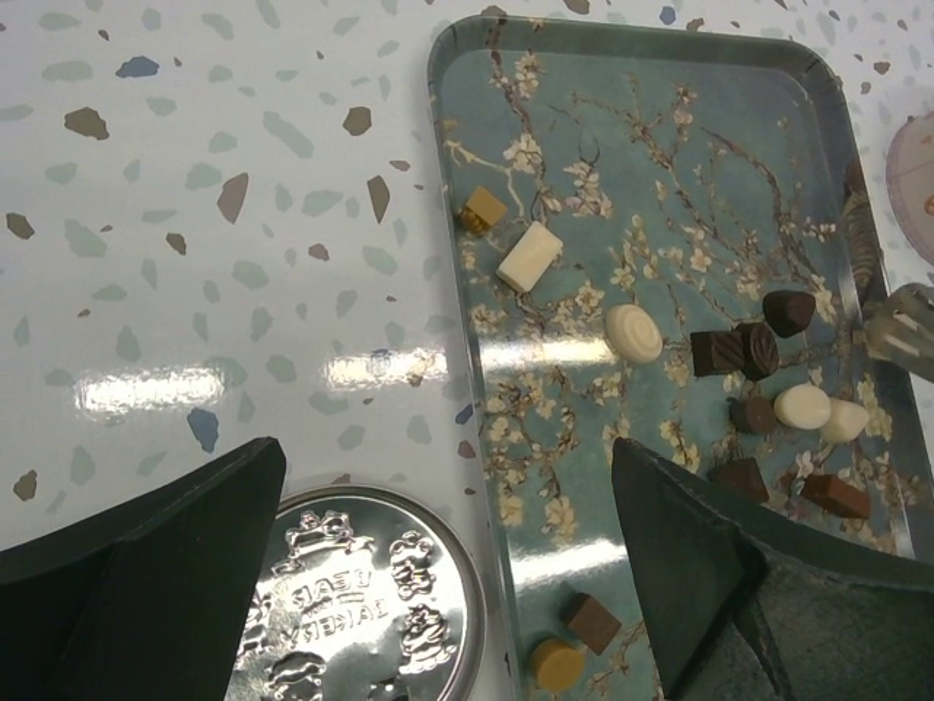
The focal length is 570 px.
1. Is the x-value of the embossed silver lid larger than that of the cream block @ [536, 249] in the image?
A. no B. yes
A. no
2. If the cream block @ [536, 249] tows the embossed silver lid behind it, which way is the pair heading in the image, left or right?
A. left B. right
B. right
